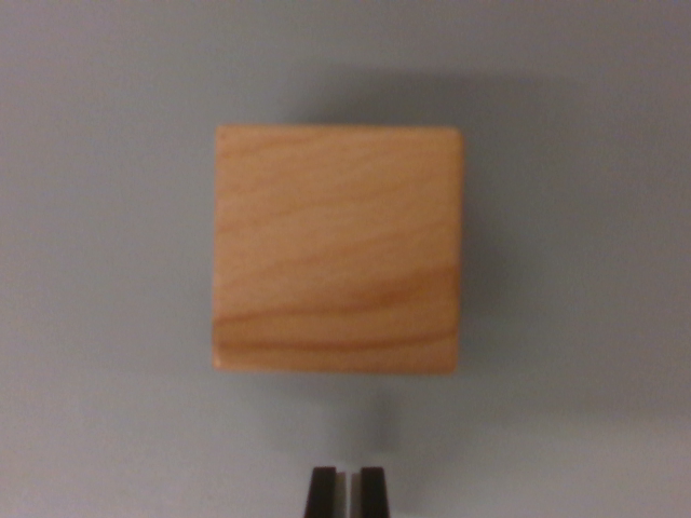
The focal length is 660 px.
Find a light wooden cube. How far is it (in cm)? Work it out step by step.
Location: (337, 254)
Opposite edges: (214, 246), (458, 251)
Span in pixels = √((458 − 214)² + (251 − 246)²) = 244 px
Physical span ≈ 4.3 cm
Depth = focal length × physical span / span in pixels = 660 × 4.3 / 244 = 11.6 cm
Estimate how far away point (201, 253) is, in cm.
16.0
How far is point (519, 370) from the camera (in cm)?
16.2
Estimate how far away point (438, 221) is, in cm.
11.6
